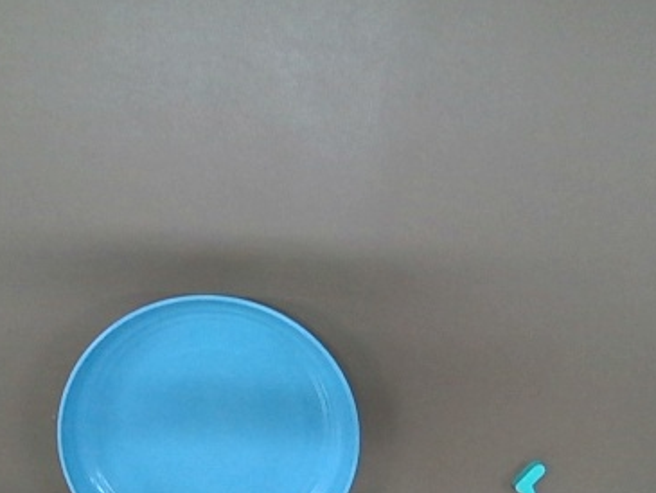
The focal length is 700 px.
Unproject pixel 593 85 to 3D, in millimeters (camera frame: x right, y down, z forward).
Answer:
(163, -98, 456)

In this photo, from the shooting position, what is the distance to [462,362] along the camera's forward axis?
0.475 metres

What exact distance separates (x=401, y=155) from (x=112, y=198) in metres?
0.185

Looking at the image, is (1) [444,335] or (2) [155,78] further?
(1) [444,335]

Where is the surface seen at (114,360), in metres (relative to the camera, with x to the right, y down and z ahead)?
(-0.141, 0.075, 0.444)

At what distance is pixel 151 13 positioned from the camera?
0.425 m

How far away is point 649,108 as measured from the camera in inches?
18.17

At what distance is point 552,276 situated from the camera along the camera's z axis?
1.548ft

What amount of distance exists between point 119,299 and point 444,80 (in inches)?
9.76

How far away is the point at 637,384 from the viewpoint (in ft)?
1.602

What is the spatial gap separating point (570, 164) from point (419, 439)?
206mm

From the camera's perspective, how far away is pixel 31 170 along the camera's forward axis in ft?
1.413

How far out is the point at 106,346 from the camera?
1.434ft

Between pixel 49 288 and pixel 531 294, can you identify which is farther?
pixel 531 294

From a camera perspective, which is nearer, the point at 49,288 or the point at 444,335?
the point at 49,288

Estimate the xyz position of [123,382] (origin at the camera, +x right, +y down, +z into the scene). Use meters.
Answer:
(-0.138, 0.091, 0.452)

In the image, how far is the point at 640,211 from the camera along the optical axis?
471mm

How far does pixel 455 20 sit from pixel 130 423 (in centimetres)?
33.1

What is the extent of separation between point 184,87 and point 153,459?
0.812 feet

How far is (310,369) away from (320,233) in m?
0.091

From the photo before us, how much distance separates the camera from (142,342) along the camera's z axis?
44.8 centimetres
